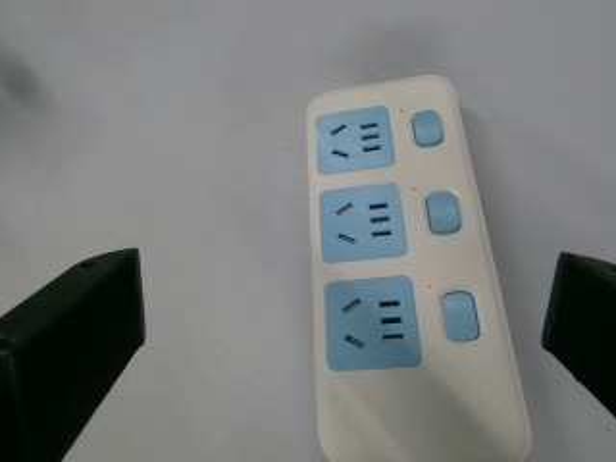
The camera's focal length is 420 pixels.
(1) Which object lies further away from the lens, the point at (74, 312) or the point at (518, 343)?
A) the point at (74, 312)
B) the point at (518, 343)
Solution: B
(2) Would you say the point at (538, 118) is behind the point at (403, 376), depth-wise, from the camera's view?
A) Yes
B) No
Solution: A
(3) So how far away from us is the power strip at pixel (391, 260) in this picture?
A) 11 cm
B) 17 cm
Solution: B
(4) the point at (333, 164) vs the point at (376, 24), which is further away
A) the point at (333, 164)
B) the point at (376, 24)
Solution: B
(5) Length of the straight line joining the point at (376, 24) and the power strip at pixel (391, 260)?
A) 36 cm
B) 25 cm
C) 17 cm
D) 53 cm
Solution: C
